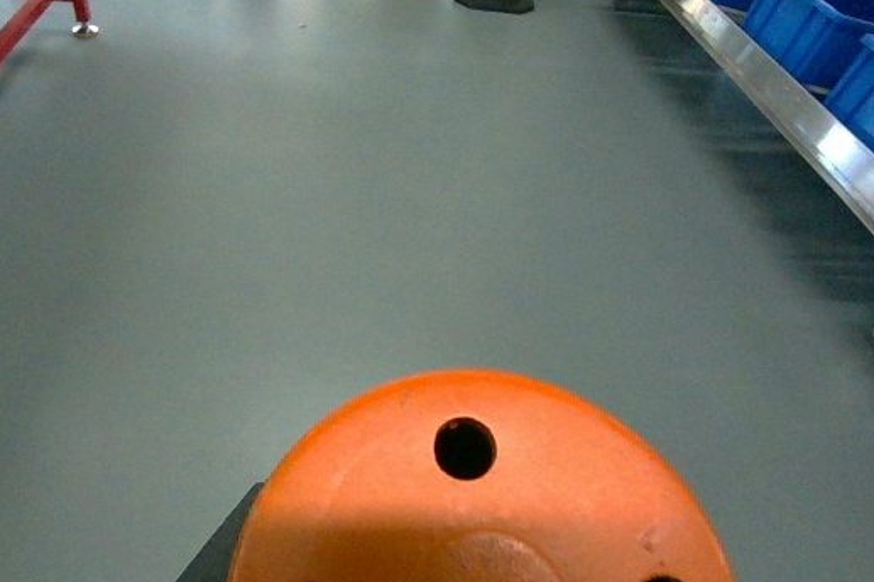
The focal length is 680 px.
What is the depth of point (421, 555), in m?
0.068
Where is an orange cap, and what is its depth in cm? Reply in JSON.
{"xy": [487, 565], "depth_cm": 6.8}
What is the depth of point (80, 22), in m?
2.280
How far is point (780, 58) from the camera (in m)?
1.766
